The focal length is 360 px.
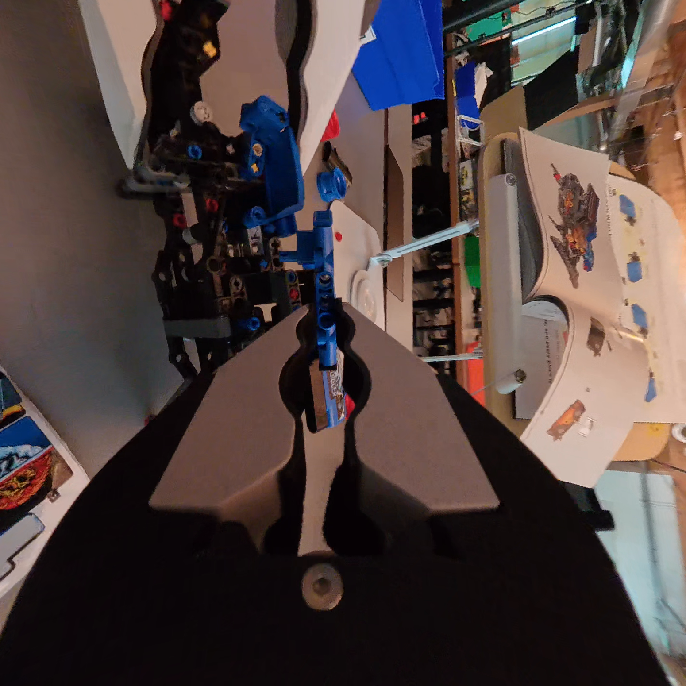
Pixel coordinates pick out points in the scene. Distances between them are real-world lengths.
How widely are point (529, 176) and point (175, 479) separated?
1.282 feet

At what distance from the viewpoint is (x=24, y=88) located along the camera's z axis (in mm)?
139

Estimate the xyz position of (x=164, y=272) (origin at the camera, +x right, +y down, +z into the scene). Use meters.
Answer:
(-0.084, -0.034, 0.163)

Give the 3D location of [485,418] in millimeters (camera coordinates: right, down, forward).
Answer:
(32, 17, 84)

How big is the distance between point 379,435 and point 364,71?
0.543 metres

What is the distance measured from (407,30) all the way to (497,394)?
414 millimetres

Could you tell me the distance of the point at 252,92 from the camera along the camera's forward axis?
276mm

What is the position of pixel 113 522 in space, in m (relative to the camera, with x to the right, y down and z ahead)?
(-0.039, 0.030, 0.059)

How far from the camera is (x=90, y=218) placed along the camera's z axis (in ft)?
0.530

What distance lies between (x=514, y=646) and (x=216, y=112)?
11.67 inches

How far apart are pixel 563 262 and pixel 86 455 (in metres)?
0.382

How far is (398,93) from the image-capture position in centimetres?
50.1

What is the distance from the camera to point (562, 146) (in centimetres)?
37.6

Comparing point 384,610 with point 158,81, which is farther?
point 158,81

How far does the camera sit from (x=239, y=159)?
0.509ft

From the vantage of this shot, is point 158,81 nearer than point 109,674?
No

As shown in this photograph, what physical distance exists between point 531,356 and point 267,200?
11.50 inches

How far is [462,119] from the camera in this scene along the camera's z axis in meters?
2.021

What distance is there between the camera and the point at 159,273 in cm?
16.6

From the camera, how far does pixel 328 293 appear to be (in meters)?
0.142
